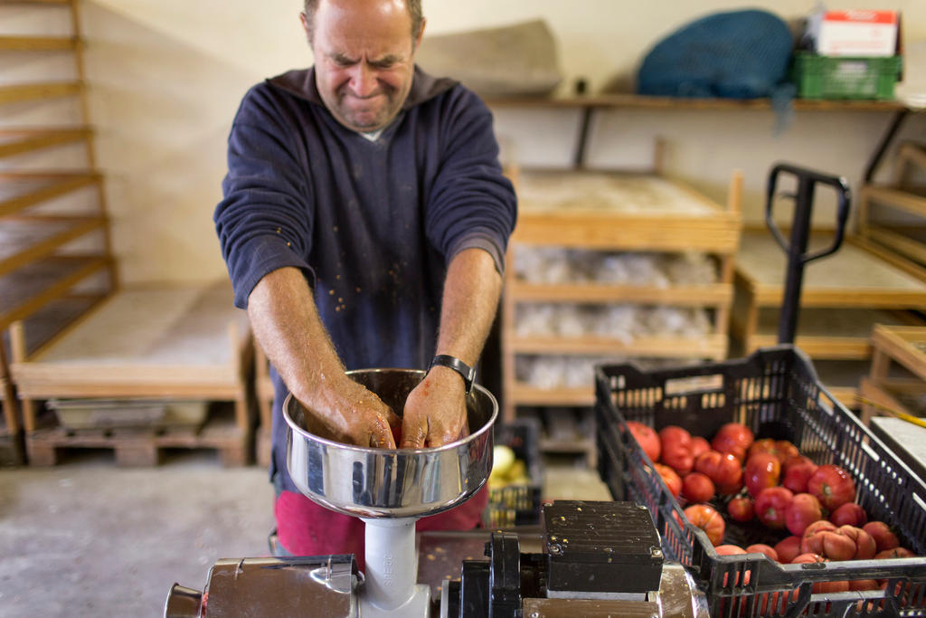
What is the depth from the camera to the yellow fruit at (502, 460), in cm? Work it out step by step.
Edge pixels: (500, 445), (500, 475)
Real size across the line of sight ≈ 10.5 cm
Size in the image = 475 - 445 = 30 px
Focal length ≈ 770 px
Depth = focal length × real size / size in the image = 770 × 10.5 / 30 = 269.5 cm
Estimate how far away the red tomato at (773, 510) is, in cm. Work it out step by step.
Edge pixels: (776, 486), (776, 529)
Real size across the line of sight ≈ 8.5 cm
Size in the image = 529 - 486 = 43 px
Depth = focal length × real size / size in the image = 770 × 8.5 / 43 = 152.2 cm
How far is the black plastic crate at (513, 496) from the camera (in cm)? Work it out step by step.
Edge pixels: (523, 418), (511, 528)
Real size across the line of sight ≈ 35.1 cm
Size in the image = √((523 - 511)² + (528 - 418)²) = 111 px
Depth = focal length × real size / size in the image = 770 × 35.1 / 111 = 243.5 cm
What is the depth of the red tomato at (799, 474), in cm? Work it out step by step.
Edge pixels: (805, 456), (790, 490)
Real size across the line of sight ≈ 7.4 cm
Size in the image = √((805 - 790)² + (490 - 456)²) = 37 px
Depth = focal length × real size / size in the image = 770 × 7.4 / 37 = 154.0 cm
